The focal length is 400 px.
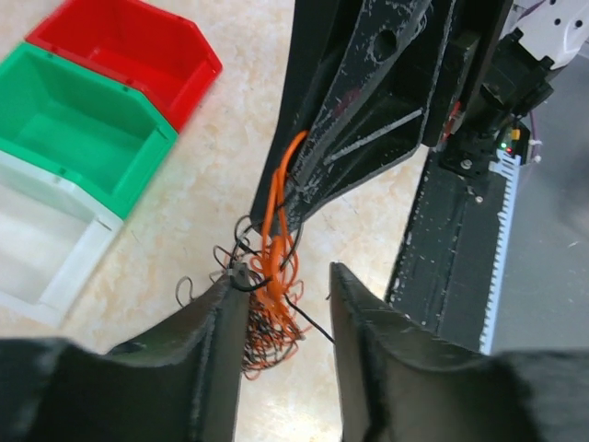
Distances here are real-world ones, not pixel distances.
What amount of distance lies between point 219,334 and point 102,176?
428mm

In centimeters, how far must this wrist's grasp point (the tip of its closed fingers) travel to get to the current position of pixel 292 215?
2.2

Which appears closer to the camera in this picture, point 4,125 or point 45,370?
point 45,370

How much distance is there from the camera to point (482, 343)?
1.511 feet

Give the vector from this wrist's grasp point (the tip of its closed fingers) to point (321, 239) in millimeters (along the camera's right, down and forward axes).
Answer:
(35, 3, 330)

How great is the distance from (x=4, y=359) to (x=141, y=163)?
42.5 centimetres

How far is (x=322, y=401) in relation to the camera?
410 mm

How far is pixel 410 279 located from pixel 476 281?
84mm

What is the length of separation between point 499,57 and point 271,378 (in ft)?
1.472

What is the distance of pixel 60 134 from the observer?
0.463m

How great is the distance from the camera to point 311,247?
47.3cm

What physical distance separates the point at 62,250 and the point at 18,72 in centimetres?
19.4

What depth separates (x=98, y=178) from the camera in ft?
1.482

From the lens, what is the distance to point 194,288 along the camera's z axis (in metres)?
0.428

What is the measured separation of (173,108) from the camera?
1.489ft

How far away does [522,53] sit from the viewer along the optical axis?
453mm

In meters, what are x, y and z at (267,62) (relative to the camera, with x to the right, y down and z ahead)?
(-0.039, -0.228, 0.570)

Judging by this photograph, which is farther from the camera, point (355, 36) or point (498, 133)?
point (498, 133)

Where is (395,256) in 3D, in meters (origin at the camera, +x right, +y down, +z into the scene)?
(0.123, 0.043, 0.489)

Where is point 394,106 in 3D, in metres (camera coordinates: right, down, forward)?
(0.040, -0.046, 0.160)

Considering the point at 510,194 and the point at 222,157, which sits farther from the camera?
the point at 510,194

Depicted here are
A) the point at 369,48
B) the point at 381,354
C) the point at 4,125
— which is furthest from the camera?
the point at 4,125

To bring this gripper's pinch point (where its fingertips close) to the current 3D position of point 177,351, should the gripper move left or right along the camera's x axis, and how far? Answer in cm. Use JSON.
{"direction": "left", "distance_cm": 1.9}

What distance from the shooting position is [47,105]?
472mm

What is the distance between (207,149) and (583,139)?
1.893ft

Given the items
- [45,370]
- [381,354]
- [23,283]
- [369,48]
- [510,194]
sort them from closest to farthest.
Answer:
[45,370] < [381,354] < [369,48] < [23,283] < [510,194]

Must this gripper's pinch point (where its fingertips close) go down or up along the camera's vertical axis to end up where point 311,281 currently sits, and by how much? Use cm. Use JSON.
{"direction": "down", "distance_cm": 5.0}
